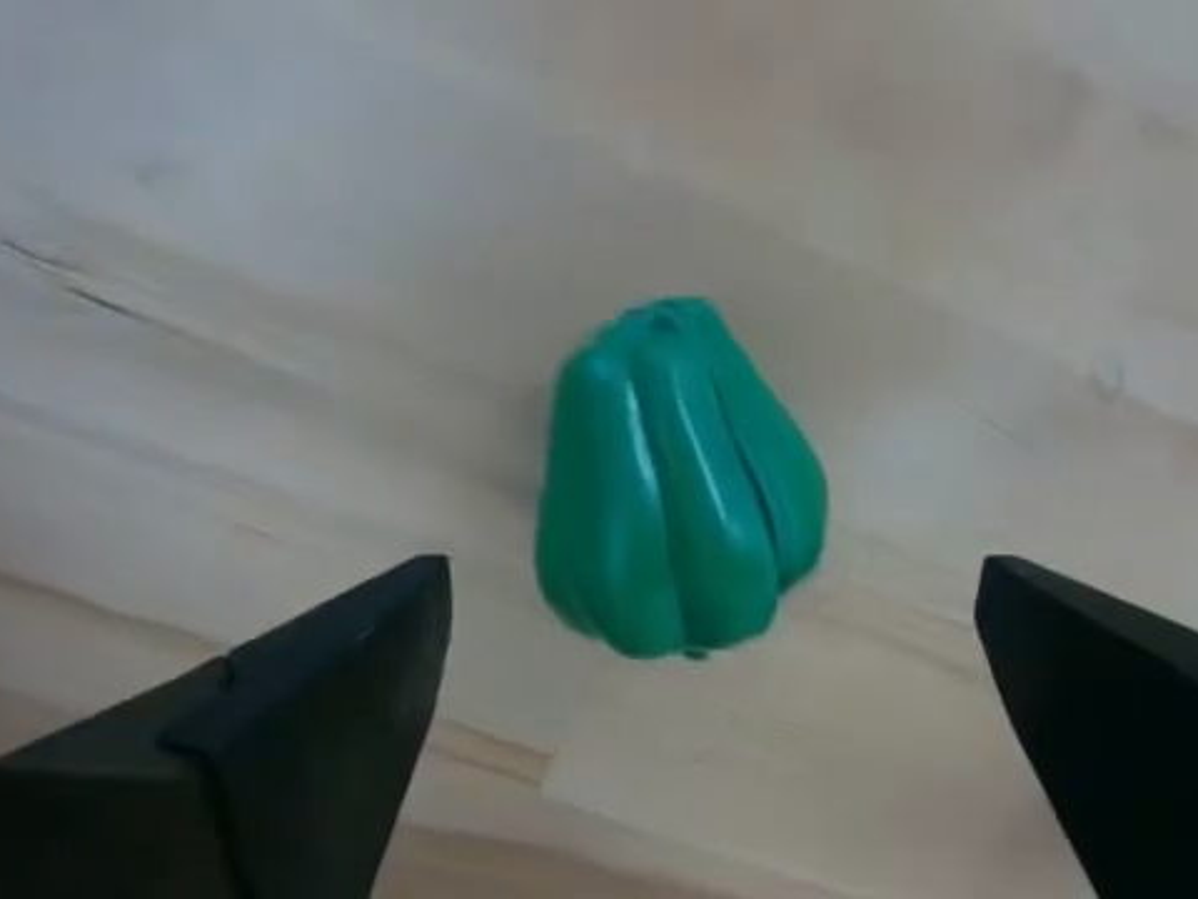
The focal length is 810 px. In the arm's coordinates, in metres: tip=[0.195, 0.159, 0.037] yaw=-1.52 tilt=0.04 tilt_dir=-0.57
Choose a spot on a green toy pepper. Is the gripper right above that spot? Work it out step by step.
Green toy pepper: pixel (685, 485)
Where the gripper would land: (730, 575)
Offset right in the image ≈ -0.006 m
Offset up in the image ≈ 0.013 m
Image right, in the arm's axes = (cos(yaw), sin(yaw)) = (cos(-1.52), sin(-1.52)) = (0.051, -0.999)
Image up, in the arm's axes = (-sin(yaw), cos(yaw)) = (0.999, 0.051)
Move = offset right × image right + offset up × image up = -0.006 × (0.051, -0.999) + 0.013 × (0.999, 0.051) = (0.013, 0.007) m
Goal = tip + move = (0.195, 0.159) + (0.013, 0.007) = (0.208, 0.166) m
Distance to move = √(0.013² + 0.007²) = 0.015 m
Lined up (within 0.02 m)? 0.015 < 0.02, so yes
